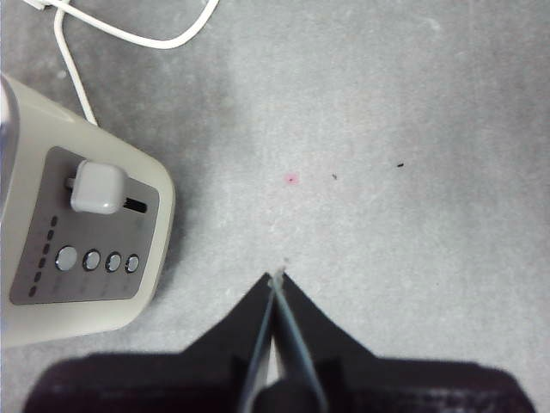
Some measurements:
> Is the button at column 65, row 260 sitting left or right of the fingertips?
left
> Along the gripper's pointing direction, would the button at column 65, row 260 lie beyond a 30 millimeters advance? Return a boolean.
true
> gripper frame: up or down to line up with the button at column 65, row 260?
down
